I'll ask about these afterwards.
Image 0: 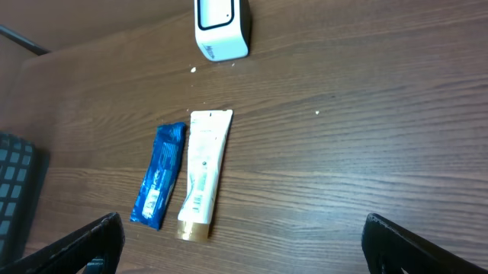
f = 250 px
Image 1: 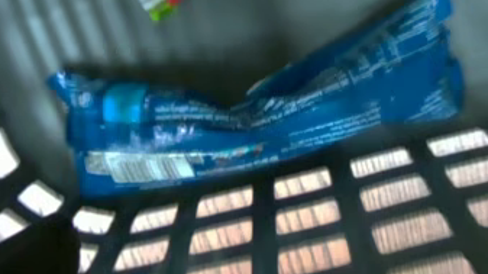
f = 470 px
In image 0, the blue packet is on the left.
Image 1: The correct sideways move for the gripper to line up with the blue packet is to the left.
